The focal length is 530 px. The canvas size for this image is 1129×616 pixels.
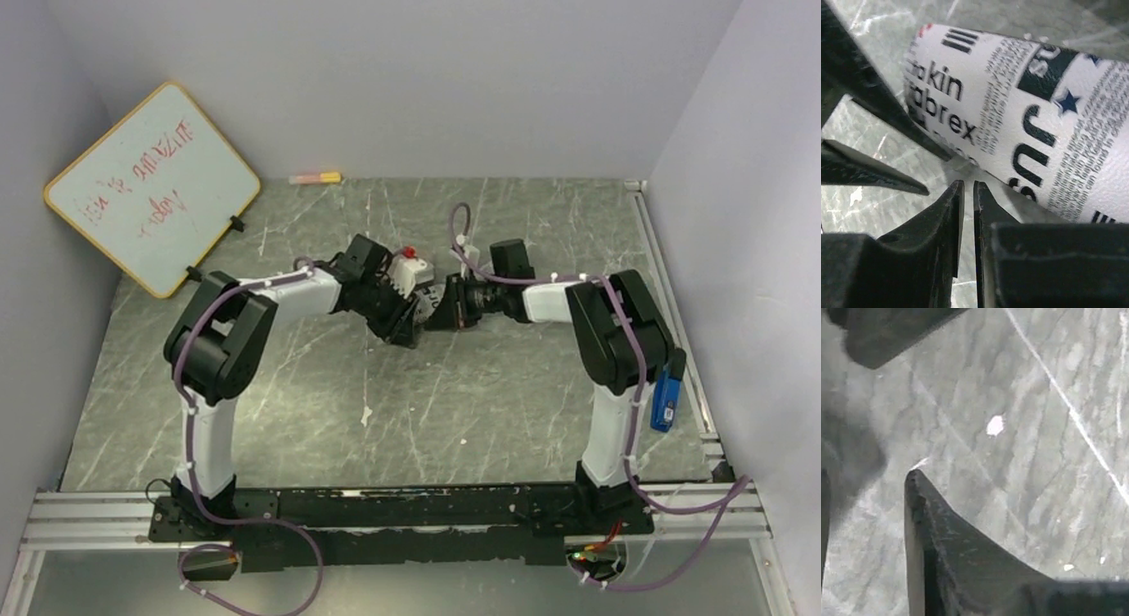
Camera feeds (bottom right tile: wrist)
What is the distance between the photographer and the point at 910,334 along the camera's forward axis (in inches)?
4.46

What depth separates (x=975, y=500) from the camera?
0.602 ft

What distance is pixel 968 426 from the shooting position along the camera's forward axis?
0.175 m

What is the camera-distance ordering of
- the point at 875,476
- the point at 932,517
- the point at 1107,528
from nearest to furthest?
the point at 932,517 → the point at 875,476 → the point at 1107,528

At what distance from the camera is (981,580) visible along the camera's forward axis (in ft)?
0.250

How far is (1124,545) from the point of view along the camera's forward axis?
23.1 cm

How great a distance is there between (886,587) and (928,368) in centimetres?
7.1

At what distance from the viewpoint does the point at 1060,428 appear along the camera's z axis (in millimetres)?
197

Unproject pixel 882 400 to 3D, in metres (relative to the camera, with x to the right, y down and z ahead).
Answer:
(-0.028, -0.018, 0.155)

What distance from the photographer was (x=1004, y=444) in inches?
7.27

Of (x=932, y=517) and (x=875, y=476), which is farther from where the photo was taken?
(x=875, y=476)

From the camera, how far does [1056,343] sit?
18.7cm

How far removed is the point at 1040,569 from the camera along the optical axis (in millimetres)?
208

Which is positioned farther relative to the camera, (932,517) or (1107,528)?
(1107,528)

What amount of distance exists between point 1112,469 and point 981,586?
152 mm

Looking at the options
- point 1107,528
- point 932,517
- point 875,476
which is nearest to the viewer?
point 932,517

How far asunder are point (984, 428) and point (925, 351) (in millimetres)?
34

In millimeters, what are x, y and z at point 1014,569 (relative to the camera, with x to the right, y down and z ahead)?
(6, 16, 84)

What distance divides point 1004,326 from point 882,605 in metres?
0.099

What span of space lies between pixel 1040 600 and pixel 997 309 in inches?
5.75

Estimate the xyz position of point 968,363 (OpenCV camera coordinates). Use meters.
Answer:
(-0.003, -0.032, 0.169)
